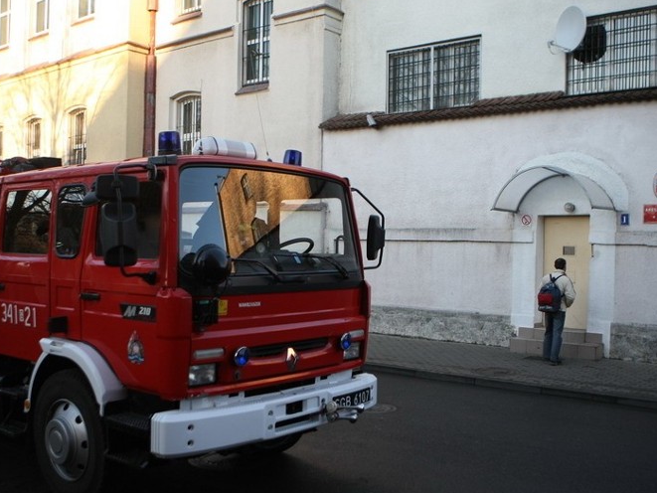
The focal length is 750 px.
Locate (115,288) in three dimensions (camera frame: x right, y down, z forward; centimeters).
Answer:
(-141, 28, 495)

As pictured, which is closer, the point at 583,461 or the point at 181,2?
the point at 583,461

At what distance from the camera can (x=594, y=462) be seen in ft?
21.6

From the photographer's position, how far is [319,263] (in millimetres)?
5608

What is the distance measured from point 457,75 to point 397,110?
1455 mm

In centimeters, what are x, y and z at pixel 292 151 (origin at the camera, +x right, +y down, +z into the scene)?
(-29, -77, 605)

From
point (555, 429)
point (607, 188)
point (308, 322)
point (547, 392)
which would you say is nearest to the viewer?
point (308, 322)

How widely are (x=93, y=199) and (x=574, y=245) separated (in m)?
9.67

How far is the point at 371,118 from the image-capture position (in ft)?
47.9

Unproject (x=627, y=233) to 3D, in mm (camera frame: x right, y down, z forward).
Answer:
(4730, -211, 11814)

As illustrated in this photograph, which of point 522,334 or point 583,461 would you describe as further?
point 522,334

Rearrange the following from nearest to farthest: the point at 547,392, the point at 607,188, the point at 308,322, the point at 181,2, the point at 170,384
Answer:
the point at 170,384 → the point at 308,322 → the point at 547,392 → the point at 607,188 → the point at 181,2

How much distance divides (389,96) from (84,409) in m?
11.2

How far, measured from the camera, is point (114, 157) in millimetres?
19164

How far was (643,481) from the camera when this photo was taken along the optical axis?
19.8 feet

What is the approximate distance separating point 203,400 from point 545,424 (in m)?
4.69

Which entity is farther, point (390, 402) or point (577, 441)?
point (390, 402)

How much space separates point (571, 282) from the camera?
11358mm

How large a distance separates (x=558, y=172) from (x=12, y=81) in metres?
16.8

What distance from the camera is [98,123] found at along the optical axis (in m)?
19.5

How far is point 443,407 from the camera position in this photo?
29.1 feet

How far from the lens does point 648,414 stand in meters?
8.76

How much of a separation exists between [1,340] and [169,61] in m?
14.1
